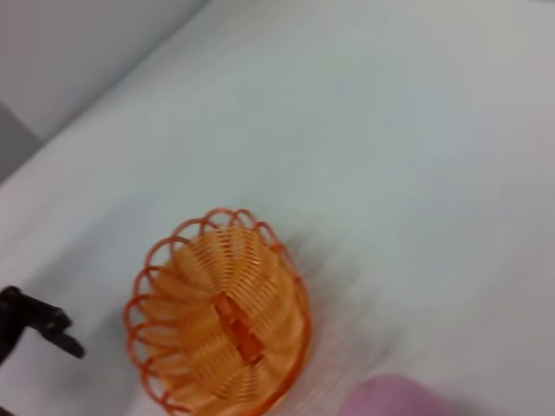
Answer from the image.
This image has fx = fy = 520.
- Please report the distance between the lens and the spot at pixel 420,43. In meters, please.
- 0.498 meters
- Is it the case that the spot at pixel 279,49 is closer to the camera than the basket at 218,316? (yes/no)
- no
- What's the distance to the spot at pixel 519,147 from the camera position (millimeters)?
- 362 millimeters
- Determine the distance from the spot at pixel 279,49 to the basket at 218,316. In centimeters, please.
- 36.5 centimeters
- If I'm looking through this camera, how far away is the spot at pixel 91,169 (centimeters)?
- 65.7 centimeters
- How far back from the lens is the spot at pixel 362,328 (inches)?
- 13.0 inches
